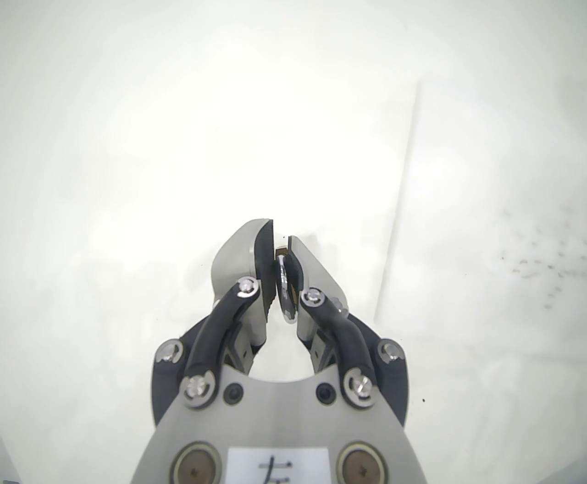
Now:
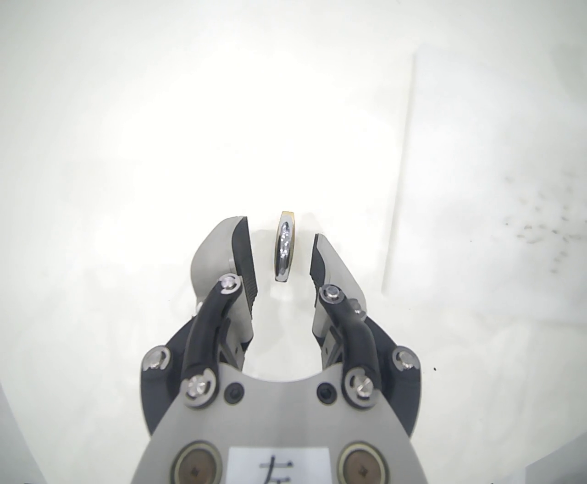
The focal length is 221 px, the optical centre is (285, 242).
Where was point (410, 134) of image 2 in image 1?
[410, 163]
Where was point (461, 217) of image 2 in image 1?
[457, 250]
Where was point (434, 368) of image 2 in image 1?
[423, 399]
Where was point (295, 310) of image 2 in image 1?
[285, 335]
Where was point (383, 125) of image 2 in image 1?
[383, 154]
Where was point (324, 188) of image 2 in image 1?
[321, 213]
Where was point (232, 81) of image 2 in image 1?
[233, 101]
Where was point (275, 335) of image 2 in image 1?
[264, 359]
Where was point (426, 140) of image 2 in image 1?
[426, 171]
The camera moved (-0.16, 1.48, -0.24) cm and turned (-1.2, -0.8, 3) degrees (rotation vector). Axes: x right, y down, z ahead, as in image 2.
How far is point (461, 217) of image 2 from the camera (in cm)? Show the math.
Same point in image 1: (457, 250)
Lens distortion: too large to triangulate
Depth ≈ 16.7 cm
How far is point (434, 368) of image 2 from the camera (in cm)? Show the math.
Same point in image 1: (423, 399)
Lens distortion: too large to triangulate
Depth ≈ 17.5 cm
